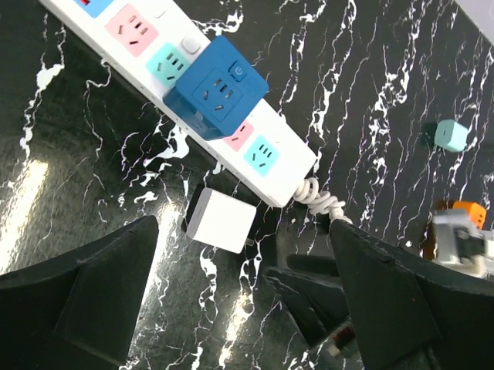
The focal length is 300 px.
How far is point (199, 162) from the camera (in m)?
0.32
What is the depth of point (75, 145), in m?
0.27
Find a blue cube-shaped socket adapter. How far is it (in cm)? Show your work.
Pixel: (220, 89)
Opposite edges: (189, 124), (246, 61)
Span in pixels = √((246 − 189)² + (124 − 61)²) = 85 px
Actual span ≈ 7.3 cm
Depth = focal length × actual span / span in pixels = 300 × 7.3 / 85 = 25.8 cm
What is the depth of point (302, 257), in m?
0.33
